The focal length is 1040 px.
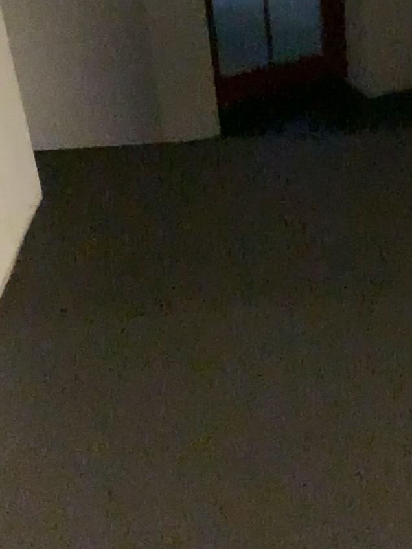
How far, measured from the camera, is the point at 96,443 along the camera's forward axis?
82.1 inches

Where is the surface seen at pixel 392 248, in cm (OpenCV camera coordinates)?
(45, -6, 250)

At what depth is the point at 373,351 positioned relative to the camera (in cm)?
221

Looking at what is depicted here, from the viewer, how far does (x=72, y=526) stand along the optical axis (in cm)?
192

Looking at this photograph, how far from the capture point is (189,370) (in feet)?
7.31

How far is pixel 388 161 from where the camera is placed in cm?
283

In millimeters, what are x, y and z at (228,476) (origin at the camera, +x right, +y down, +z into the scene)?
(43, 368, 1969)

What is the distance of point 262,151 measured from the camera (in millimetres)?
2977

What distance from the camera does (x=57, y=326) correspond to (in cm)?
242

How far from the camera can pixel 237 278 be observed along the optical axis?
8.15ft

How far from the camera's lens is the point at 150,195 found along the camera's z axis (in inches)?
114
